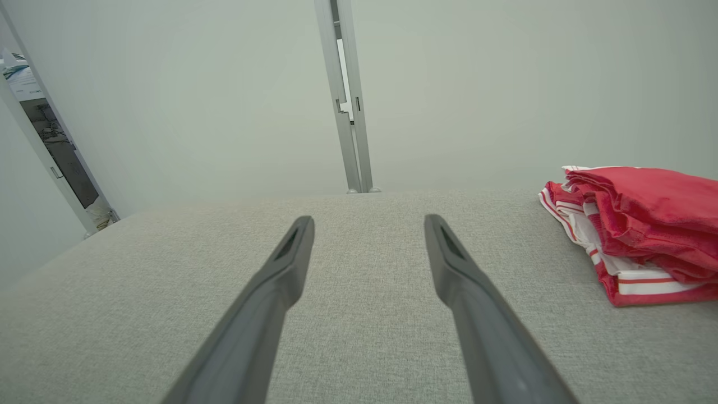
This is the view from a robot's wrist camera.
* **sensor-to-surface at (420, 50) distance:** 65.5 cm
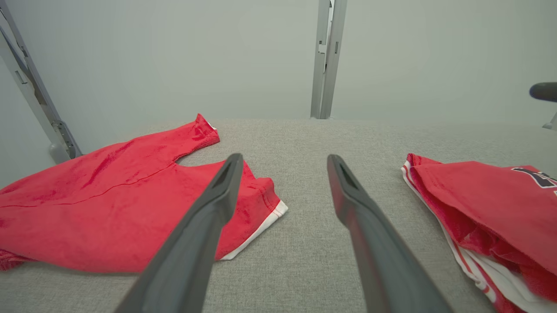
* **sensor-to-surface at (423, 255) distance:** 20.6 cm
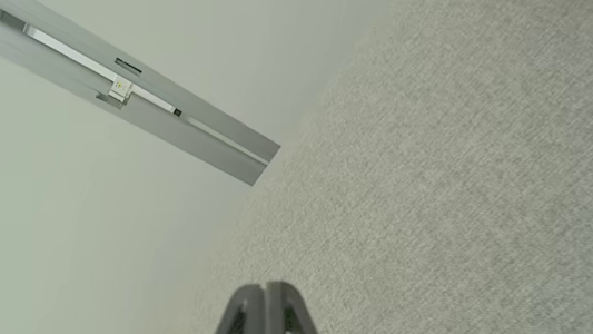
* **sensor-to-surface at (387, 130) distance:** 31.4 cm
